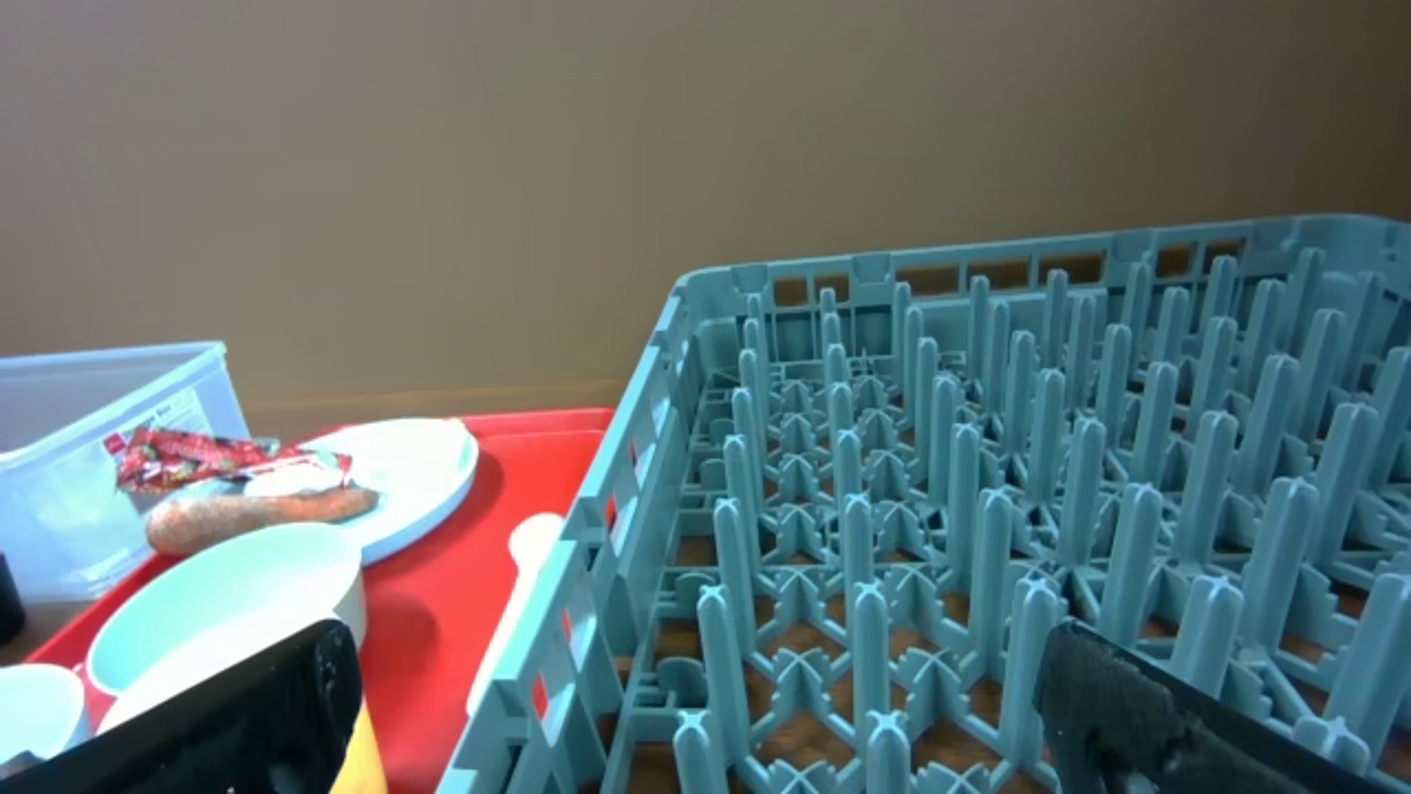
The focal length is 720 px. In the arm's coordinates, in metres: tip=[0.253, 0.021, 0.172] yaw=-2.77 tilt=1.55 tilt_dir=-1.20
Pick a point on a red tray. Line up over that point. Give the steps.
Red tray: pixel (437, 585)
Where the gripper would land: below the image
Gap right in the image ~ -0.175 m
Gap up in the image ~ 0.252 m
Image right, in the arm's axes = (cos(yaw), sin(yaw)) = (cos(-2.77), sin(-2.77)) = (-0.932, -0.363)
Image up, in the arm's axes = (-sin(yaw), cos(yaw)) = (0.363, -0.932)
Move = gap right * image right + gap up * image up = -0.175 * (-0.932, -0.363) + 0.252 * (0.363, -0.932) = (0.255, -0.171) m
New position = tip + move = (0.253, 0.021) + (0.255, -0.171) = (0.508, -0.150) m
Distance to move = sqrt(0.255**2 + (-0.171)**2) = 0.307 m
Already lined up (within 0.02 m)? 0.307 >= 0.02, so no
